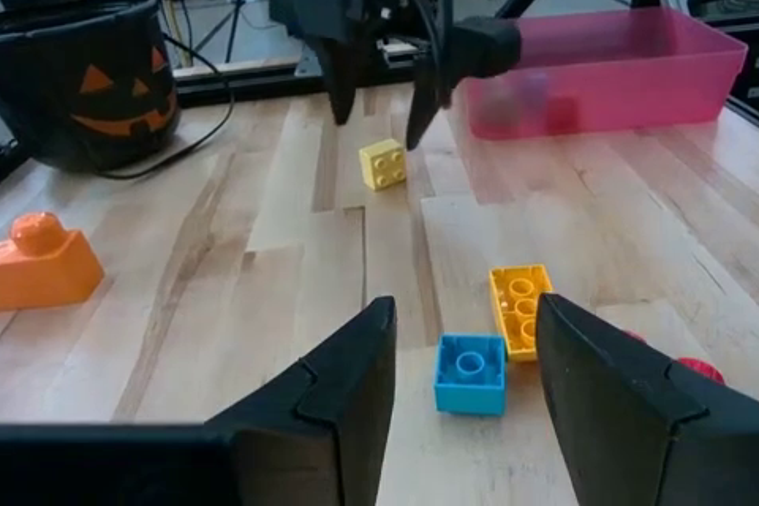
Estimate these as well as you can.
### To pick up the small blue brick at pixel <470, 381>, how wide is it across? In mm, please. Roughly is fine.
32

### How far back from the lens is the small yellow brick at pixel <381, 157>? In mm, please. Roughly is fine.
415

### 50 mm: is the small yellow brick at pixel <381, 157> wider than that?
no

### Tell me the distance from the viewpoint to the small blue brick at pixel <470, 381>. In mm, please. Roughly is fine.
232

